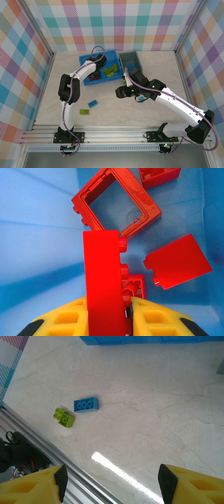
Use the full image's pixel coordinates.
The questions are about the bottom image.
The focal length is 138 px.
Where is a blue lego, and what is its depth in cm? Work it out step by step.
Pixel: (85, 404)
Opposite edges: (73, 406), (99, 402)
Apparent size = √((99 − 73)² + (406 − 402)²) = 26 px
True size ≈ 6.9 cm
Distance = focal length × true size / apparent size = 138 × 6.9 / 26 = 36.6 cm
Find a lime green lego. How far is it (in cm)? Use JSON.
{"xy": [64, 417], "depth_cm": 38.6}
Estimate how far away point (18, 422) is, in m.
0.498
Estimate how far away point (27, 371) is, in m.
0.505
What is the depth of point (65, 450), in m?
0.390
